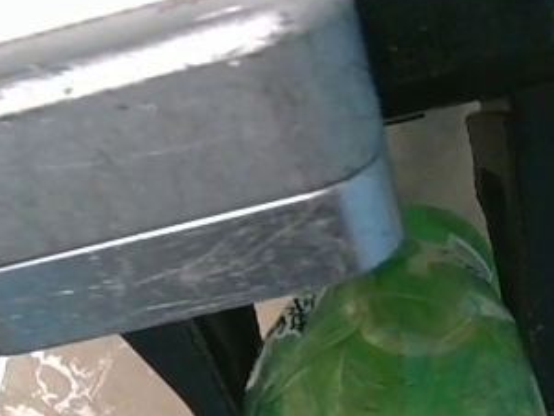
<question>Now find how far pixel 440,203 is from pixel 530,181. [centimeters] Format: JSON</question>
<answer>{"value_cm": 22.1}</answer>
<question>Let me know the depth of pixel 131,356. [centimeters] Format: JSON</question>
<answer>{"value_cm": 31.0}</answer>
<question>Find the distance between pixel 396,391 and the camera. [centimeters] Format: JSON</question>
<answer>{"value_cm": 11.1}</answer>
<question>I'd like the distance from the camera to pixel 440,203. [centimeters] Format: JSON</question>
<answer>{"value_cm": 33.3}</answer>
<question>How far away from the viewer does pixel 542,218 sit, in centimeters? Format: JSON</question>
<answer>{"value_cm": 11.8}</answer>
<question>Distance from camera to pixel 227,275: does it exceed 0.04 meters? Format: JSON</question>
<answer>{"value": true}</answer>
